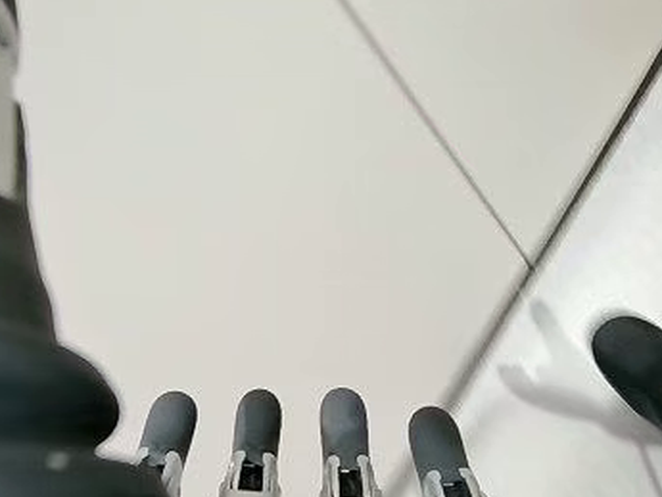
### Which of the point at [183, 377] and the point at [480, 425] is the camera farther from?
point at [480, 425]

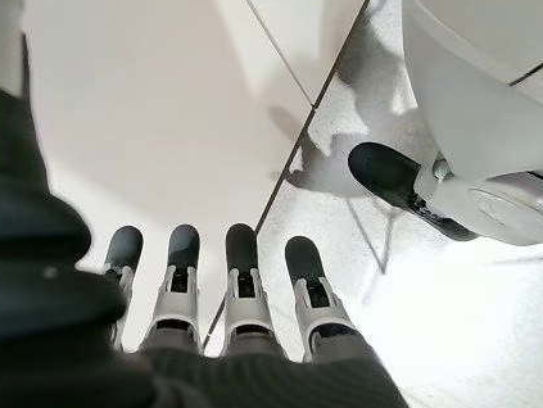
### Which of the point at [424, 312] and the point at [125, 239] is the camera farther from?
point at [424, 312]

